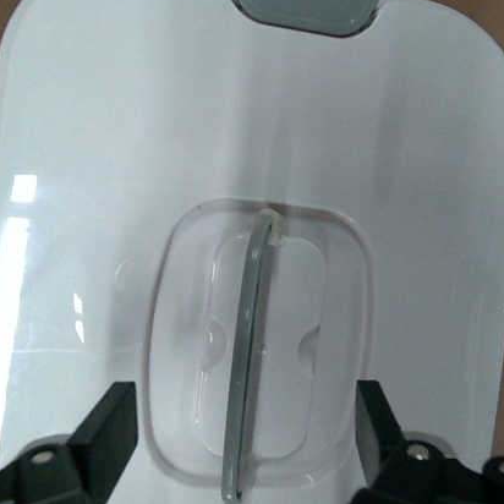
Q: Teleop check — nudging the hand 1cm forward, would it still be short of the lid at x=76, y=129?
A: yes
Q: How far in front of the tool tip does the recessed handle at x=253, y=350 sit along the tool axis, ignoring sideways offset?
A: 1.6in
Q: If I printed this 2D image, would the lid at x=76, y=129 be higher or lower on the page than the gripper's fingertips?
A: higher
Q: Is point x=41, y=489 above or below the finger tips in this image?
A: below
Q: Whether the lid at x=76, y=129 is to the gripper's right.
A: no
